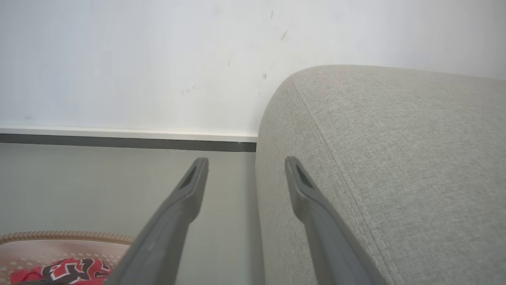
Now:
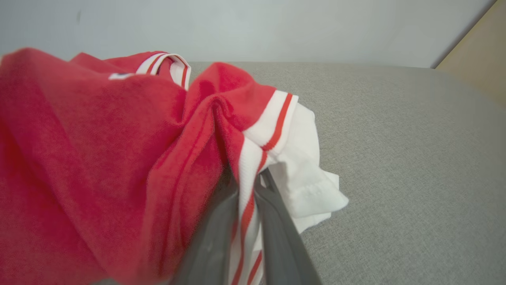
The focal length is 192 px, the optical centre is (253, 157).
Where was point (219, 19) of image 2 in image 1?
[364, 55]
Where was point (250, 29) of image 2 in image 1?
[387, 63]
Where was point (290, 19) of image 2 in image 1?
[423, 55]
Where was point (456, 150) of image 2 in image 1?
out of view
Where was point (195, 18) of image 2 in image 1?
[346, 54]
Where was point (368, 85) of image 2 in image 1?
out of view
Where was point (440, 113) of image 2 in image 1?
out of view
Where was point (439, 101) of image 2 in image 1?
out of view
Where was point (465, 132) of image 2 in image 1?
out of view
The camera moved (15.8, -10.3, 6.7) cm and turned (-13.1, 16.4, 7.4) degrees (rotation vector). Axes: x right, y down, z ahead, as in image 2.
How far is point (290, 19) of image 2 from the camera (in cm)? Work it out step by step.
In image 1: (423, 55)
Lens distortion: too large to triangulate
Depth by eye ≈ 38.5 cm
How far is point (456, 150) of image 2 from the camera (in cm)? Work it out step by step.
In image 1: out of view, so can't triangulate
Depth by eye ≈ 20.7 cm
